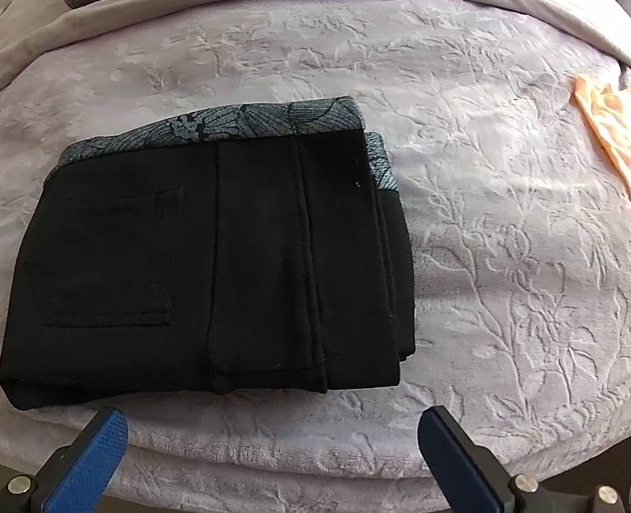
Depth reading at the bed located at x=494, y=243? (in inches) Answer in JSON.
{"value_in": 9.9}

Let me check the distance from the surface at x=258, y=185 to the pants located at x=212, y=270. (in inches) Answer in JSON.
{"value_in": 2.4}

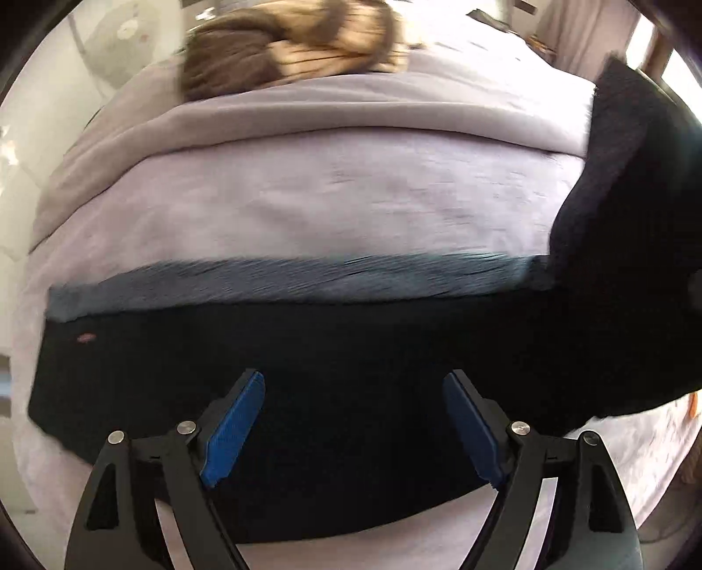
Depth reading at the bed located at x=307, y=206? (in inches) Answer in JSON.
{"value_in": 8.8}

Let me check the distance from the surface at x=533, y=126 to the bed located at x=307, y=206. (in inches) Answer in JSON.
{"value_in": 12.6}

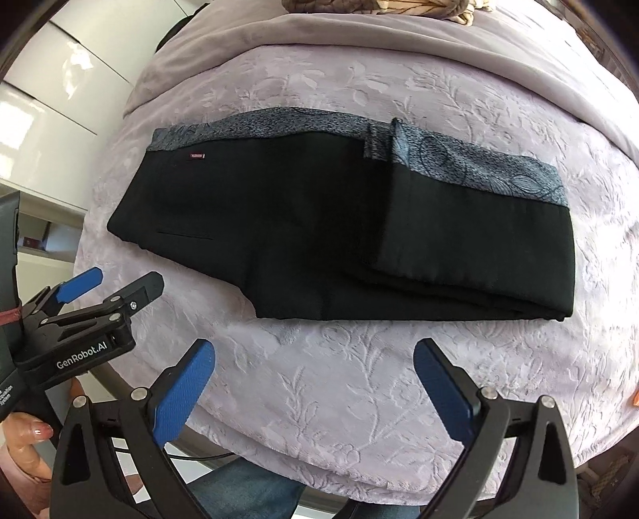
Depth reading at the surface at x=374, y=462? (in inches) Answer in JSON.
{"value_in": 6.8}

Let me check the distance from the surface at x=282, y=171 to the bed located at x=360, y=399. (in inches) Answer in JSON.
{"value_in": 8.9}

